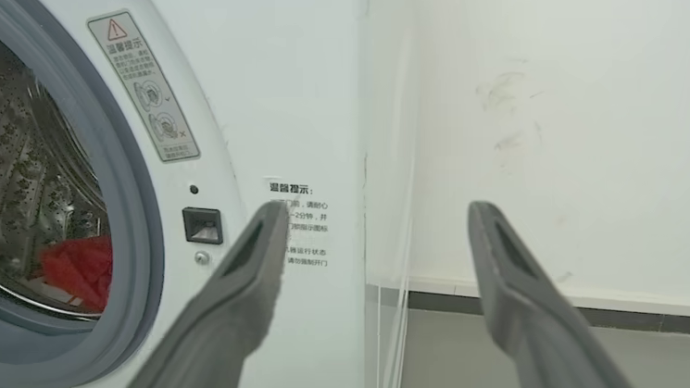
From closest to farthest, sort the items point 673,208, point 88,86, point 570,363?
point 570,363 < point 88,86 < point 673,208

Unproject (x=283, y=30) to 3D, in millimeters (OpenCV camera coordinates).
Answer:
(-27, -72, 202)

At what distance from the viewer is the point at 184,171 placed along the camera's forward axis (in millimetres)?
264

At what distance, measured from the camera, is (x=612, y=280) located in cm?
83.8

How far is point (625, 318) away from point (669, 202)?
245 mm

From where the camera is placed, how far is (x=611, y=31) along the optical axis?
69.5 cm

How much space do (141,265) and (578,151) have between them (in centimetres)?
72.7

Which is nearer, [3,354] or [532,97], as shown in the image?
[3,354]

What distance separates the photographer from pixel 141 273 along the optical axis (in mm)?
298

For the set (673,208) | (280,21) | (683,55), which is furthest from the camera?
(673,208)

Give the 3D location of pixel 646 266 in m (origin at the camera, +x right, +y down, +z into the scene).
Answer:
(0.558, 0.134, 0.813)

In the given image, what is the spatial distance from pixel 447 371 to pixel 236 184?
0.69 metres

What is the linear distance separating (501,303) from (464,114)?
756mm

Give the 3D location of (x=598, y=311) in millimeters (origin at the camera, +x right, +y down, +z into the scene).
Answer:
(491, 228, 856)

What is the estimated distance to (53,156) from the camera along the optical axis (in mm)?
712

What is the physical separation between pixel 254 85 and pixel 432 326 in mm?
802

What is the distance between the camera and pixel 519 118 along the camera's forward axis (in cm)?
78.1

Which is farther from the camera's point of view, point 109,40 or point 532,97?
point 532,97

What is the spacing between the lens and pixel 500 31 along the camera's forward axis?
73.8 centimetres

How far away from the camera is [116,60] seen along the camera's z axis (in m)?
0.25

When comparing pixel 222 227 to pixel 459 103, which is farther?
pixel 459 103

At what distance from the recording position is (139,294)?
0.30 m

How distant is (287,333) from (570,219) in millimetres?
708
